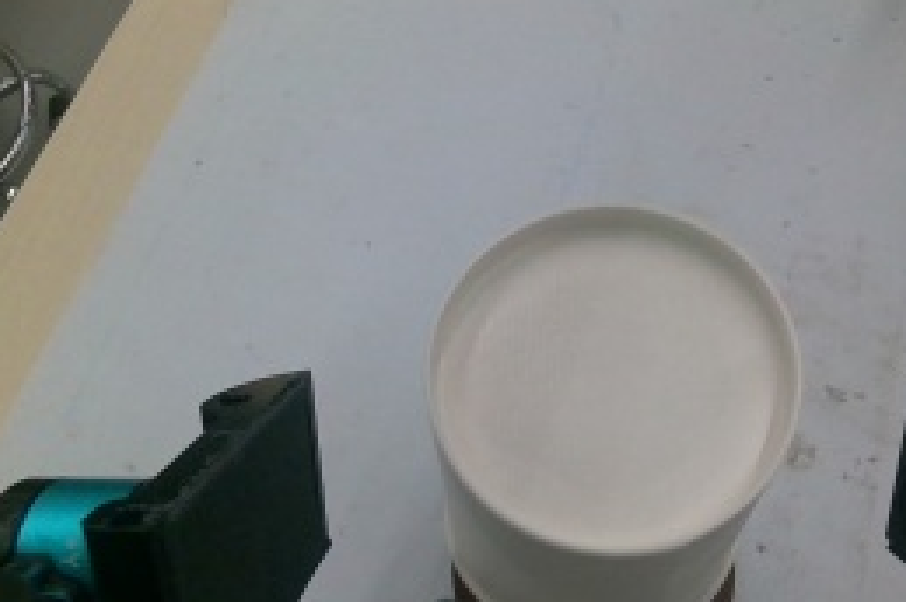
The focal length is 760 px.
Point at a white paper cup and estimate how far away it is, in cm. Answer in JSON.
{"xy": [617, 369], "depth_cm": 11.5}
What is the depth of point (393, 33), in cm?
38.8
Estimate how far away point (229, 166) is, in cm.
36.7
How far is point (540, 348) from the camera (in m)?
0.117
